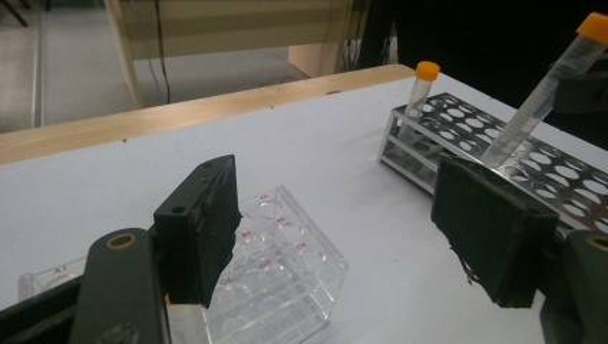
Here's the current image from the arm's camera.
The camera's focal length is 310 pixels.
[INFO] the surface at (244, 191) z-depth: 323 mm
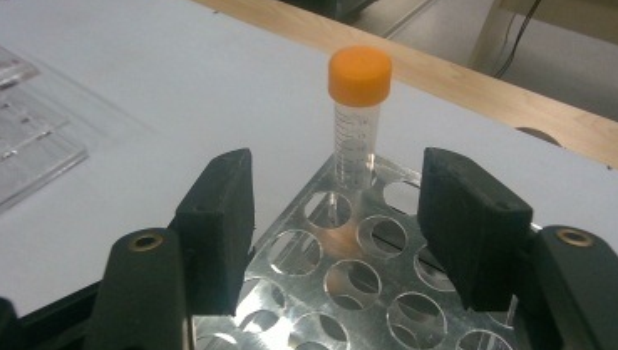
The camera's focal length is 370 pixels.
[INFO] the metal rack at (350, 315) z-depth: 118 mm
